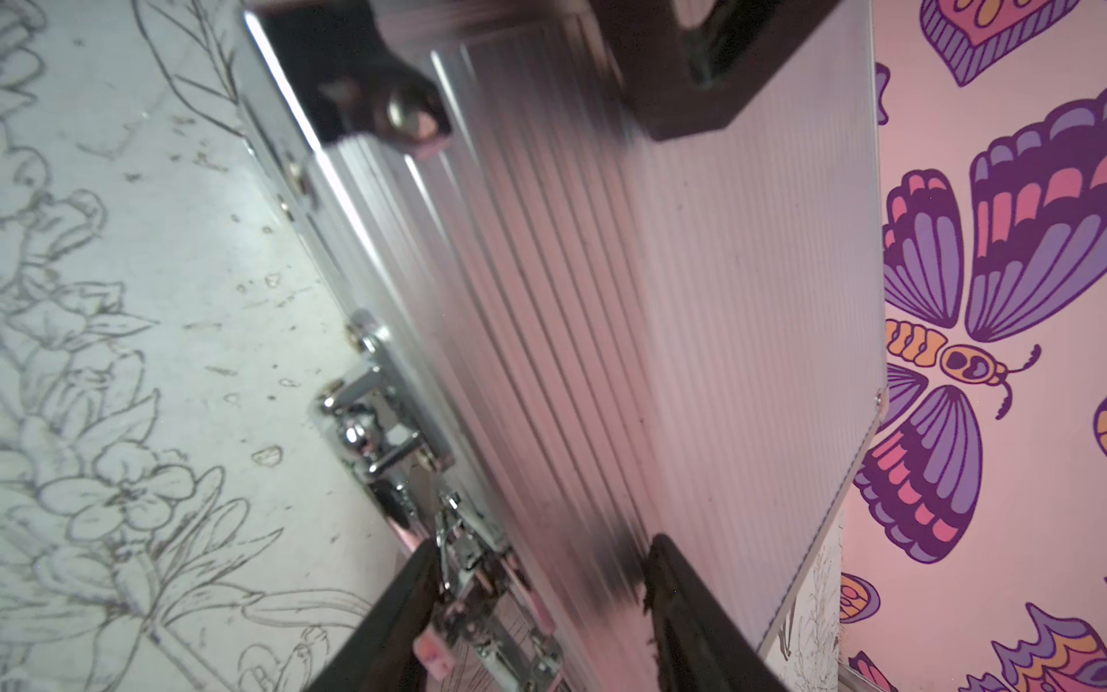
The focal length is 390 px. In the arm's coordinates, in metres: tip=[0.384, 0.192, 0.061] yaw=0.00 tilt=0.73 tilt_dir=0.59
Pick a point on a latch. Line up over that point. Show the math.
Latch: pixel (474, 556)
Going straight down, the gripper lands at: (546, 561)
Offset right in the picture ≈ -0.016 m
Offset up in the picture ≈ 0.004 m
Picture right, in the arm's axes = (cos(yaw), sin(yaw)) = (cos(0.00), sin(0.00)) = (1.000, 0.000)
Picture up, in the arm's axes = (-sin(yaw), cos(yaw)) = (0.000, 1.000)
Move = offset right × picture right + offset up × picture up = -0.016 × (1.000, 0.000) + 0.004 × (0.000, 1.000) = (-0.016, 0.004) m
Target = tip + move = (0.384, 0.192) + (-0.016, 0.004) = (0.368, 0.196) m
Length of the move = √((-0.016)² + 0.004²) = 0.016 m
Lined up before moving (within 0.02 m)? 0.016 < 0.02, so yes
